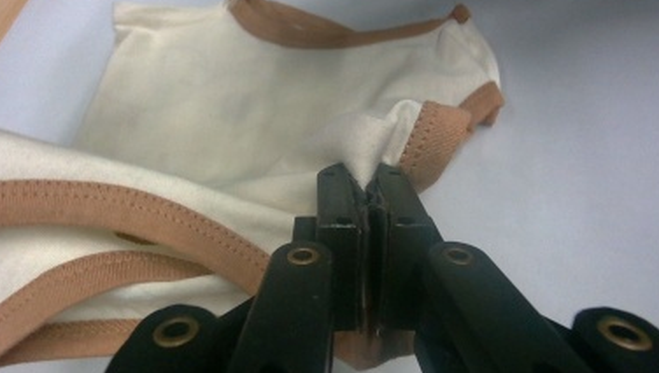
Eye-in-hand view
Prompt: Which is nearest the camera out of the point at column 354, row 296 and the point at column 477, row 146?
Response: The point at column 354, row 296.

Prompt: Which is nearest the camera out of the point at column 530, row 90 and the point at column 430, row 291?
Response: The point at column 430, row 291.

Prompt: Which is nearest the camera out of the point at column 528, row 356 and the point at column 160, row 30?
Response: The point at column 528, row 356.

Prompt: Estimate the camera's range to the point at column 191, row 137.
Response: ~20.9 cm.

Prompt: Using depth, how far is the point at column 528, row 356 from the point at column 160, row 30?
Response: ~28.2 cm.

Prompt: Estimate how far the point at column 354, row 296 lies from the point at column 430, row 291 in the physical scene.
Response: ~1.7 cm.

